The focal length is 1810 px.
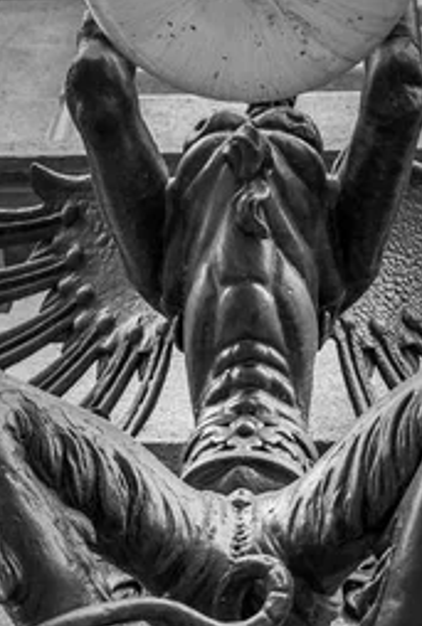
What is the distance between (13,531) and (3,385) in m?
0.23

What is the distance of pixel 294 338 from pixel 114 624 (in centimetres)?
99

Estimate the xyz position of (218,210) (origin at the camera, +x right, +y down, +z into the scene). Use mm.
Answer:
(14, -185, 3302)

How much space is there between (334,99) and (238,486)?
3.08 metres

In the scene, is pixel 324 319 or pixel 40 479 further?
pixel 324 319

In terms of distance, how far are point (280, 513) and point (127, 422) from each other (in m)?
0.78

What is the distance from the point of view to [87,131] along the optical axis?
3.32m

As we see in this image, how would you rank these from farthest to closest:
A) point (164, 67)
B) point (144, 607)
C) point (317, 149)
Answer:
point (317, 149), point (164, 67), point (144, 607)

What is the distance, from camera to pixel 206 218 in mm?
3321

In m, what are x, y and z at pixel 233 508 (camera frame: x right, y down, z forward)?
(0.03, 0.30, 2.80)

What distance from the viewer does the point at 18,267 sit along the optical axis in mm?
3686

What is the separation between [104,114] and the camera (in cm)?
328

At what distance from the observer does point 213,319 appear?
3230 millimetres

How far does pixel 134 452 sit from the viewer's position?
2721 millimetres

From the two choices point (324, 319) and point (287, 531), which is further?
point (324, 319)

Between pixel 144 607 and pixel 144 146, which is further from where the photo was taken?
pixel 144 146

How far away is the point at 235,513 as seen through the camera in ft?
9.13

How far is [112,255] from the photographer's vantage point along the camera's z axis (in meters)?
3.82

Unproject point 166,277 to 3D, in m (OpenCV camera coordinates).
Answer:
(-0.08, -0.07, 3.40)

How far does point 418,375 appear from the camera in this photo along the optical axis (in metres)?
2.52

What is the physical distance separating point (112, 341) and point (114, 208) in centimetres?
42

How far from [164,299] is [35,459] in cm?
94

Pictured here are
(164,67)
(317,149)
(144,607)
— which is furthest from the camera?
(317,149)
